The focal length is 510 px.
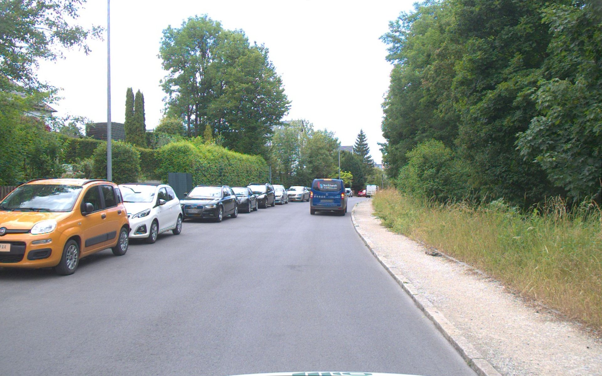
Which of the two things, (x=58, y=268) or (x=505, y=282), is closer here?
(x=505, y=282)

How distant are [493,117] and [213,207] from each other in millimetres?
10679

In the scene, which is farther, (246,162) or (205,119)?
(205,119)

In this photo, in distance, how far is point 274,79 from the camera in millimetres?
50192

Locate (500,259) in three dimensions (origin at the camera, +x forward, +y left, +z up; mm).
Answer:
(7906, -3045, -1112)

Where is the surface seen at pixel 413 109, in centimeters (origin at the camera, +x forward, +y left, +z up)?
(3889, -825, 552)

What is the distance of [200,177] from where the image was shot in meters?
29.2

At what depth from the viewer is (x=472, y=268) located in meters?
8.72

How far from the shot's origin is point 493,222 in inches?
371

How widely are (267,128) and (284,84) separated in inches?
186

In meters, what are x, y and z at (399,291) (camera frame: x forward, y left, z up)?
(7.44, -1.38, -1.50)

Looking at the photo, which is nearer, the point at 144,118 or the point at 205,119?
the point at 144,118

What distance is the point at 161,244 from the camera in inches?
499

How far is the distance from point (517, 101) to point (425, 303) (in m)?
10.6

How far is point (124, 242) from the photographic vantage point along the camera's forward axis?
10.7m

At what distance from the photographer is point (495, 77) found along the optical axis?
16.5 metres

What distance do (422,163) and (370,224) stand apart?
4.34 meters

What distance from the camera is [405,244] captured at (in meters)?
12.8

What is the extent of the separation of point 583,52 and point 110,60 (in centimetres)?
1430

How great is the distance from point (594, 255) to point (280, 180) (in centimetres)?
6944

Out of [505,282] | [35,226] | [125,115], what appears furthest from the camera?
[125,115]

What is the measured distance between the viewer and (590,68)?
1095cm

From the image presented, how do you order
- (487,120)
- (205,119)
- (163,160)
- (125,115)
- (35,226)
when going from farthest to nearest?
(205,119) > (125,115) > (163,160) > (487,120) > (35,226)
